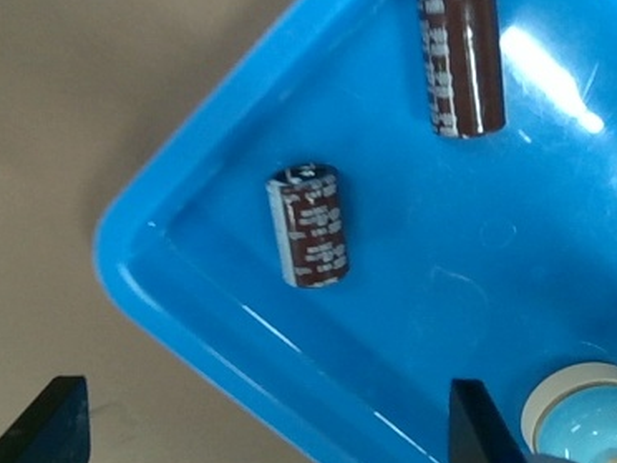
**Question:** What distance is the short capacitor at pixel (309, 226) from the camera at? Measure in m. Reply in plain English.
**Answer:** From where the picture was taken, the short capacitor at pixel (309, 226) is about 0.263 m away.

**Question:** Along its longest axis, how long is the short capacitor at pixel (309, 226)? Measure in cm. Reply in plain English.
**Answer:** The overall length of the short capacitor at pixel (309, 226) works out to 5.1 cm.

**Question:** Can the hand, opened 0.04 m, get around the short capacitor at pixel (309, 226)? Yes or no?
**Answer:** yes

